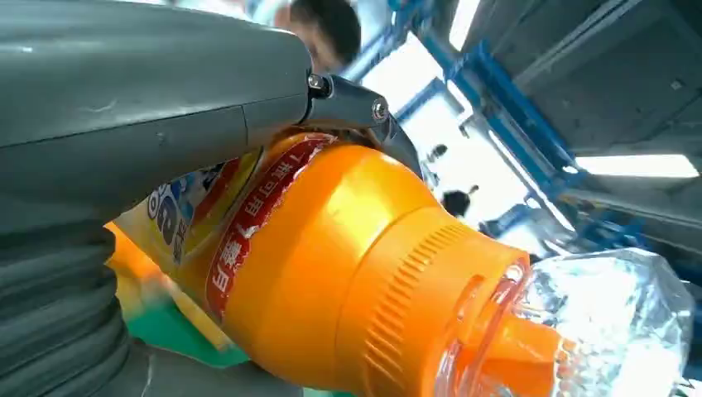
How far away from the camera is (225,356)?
18.44 inches

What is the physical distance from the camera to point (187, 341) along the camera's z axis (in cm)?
43.9
